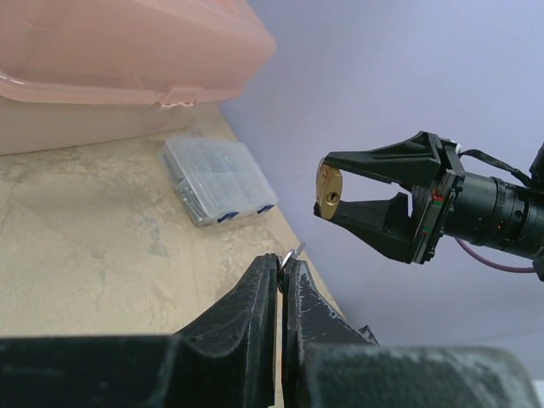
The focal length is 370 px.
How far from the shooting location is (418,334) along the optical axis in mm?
700

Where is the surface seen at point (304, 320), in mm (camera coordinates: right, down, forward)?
(8, 27, 82)

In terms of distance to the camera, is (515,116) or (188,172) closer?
(188,172)

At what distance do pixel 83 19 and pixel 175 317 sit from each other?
293mm

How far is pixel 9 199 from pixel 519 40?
74.2cm

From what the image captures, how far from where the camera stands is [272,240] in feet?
2.197

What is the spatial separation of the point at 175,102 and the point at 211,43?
8.1cm

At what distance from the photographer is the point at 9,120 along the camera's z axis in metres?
0.304

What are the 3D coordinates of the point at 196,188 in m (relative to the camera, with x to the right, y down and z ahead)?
(-0.103, -0.022, 0.516)

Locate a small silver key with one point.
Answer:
(297,252)

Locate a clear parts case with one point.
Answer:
(217, 178)

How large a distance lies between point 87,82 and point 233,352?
33.4 cm

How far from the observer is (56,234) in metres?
0.362

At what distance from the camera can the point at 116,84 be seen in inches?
14.16

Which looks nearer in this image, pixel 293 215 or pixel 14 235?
pixel 14 235

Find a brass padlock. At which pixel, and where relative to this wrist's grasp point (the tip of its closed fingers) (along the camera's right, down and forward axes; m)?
(328, 189), offset (0.037, -0.036, 0.117)

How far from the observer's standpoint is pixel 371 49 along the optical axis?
69.5cm

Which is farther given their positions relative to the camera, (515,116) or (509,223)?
(515,116)

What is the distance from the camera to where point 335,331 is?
0.076m

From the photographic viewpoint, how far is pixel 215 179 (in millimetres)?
555
